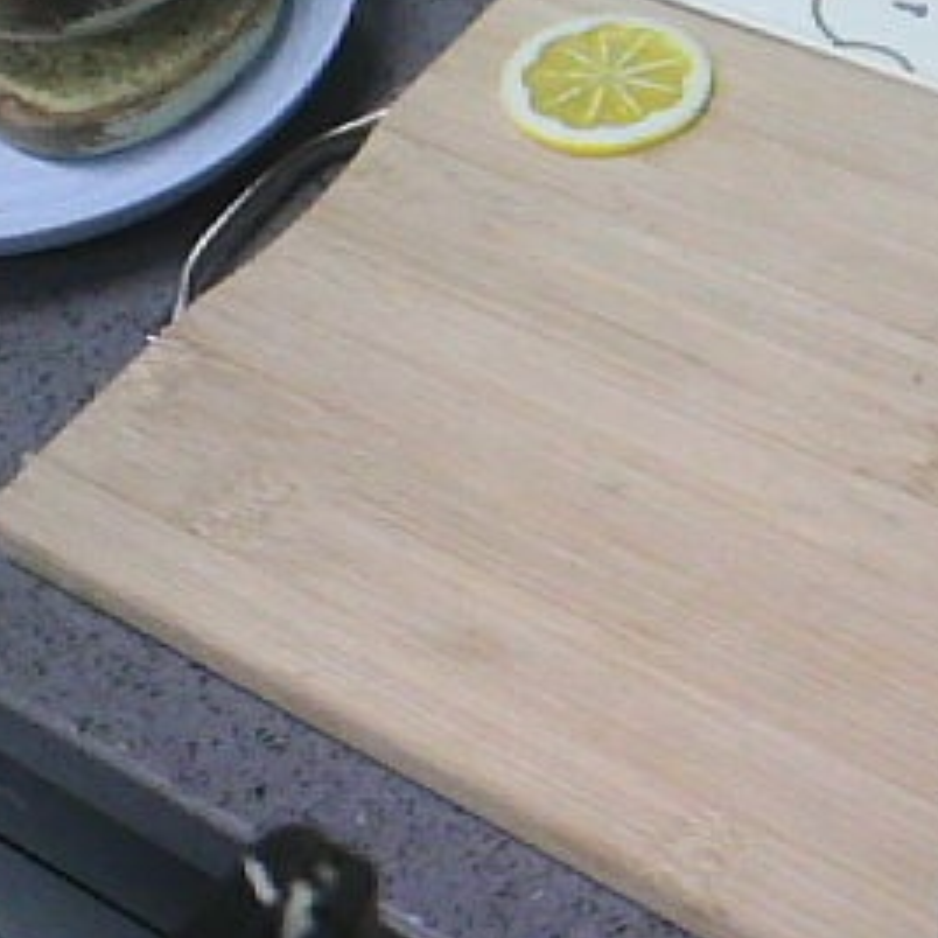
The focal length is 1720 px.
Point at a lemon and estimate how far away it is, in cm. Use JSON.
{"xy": [607, 85], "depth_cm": 47.4}
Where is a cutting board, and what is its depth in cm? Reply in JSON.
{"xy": [663, 491], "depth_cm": 39.0}
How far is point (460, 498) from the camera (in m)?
0.392
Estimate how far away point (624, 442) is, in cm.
40.0
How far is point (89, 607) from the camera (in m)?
0.396
